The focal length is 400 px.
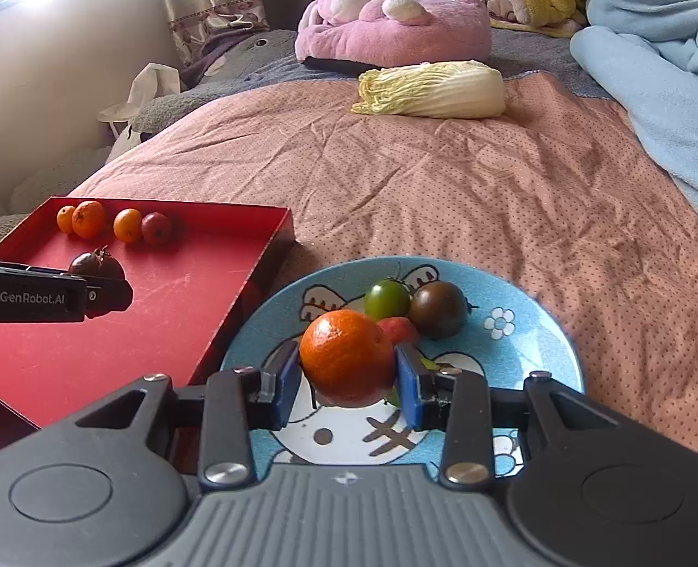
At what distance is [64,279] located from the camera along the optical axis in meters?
0.146

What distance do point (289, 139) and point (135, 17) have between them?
1344 millimetres

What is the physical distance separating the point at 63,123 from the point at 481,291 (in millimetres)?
1458

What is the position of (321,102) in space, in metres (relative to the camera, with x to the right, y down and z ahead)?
(-0.042, -0.269, 0.565)

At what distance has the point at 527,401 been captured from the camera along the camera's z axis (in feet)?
0.274

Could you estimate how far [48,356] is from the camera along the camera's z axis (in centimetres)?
26.1

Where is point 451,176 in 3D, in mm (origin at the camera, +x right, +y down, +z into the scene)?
(102, -105, 382)

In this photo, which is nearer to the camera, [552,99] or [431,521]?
[431,521]

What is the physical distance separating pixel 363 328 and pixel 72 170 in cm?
125.8

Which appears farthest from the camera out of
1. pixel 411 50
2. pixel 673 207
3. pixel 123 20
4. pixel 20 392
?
pixel 123 20

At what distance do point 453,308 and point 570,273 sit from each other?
10.9 cm

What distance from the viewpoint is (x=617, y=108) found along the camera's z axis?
48.7 centimetres

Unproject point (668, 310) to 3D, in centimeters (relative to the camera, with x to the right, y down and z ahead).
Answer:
(23.2, 2.4, 22.8)

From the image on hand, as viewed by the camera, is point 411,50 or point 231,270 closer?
point 231,270

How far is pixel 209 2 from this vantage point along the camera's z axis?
128.3 cm

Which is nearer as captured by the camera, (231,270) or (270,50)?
(231,270)

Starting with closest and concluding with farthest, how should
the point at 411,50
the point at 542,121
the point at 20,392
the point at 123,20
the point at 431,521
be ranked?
the point at 431,521 → the point at 20,392 → the point at 542,121 → the point at 411,50 → the point at 123,20

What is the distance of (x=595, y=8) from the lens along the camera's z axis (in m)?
0.630

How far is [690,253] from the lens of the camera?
0.276 m

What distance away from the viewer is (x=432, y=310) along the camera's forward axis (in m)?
0.247

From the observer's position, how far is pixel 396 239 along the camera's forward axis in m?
0.332

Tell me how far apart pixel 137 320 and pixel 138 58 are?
59.04 inches

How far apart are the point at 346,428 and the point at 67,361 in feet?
0.731
